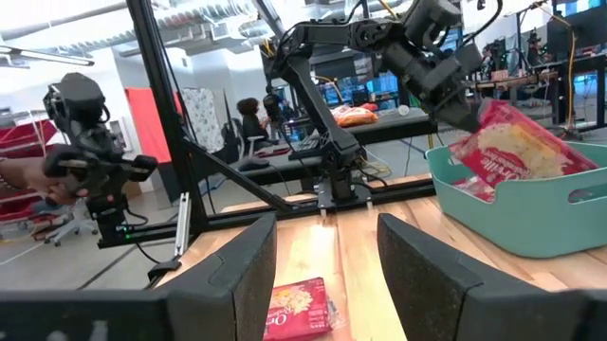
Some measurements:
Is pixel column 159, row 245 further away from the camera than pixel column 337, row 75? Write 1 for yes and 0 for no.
0
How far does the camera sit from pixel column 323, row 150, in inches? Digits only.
27.6
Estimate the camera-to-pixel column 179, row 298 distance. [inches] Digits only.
1.5
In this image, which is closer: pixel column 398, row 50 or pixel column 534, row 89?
pixel column 398, row 50
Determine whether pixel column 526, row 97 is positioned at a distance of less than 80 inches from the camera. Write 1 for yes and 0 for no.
0
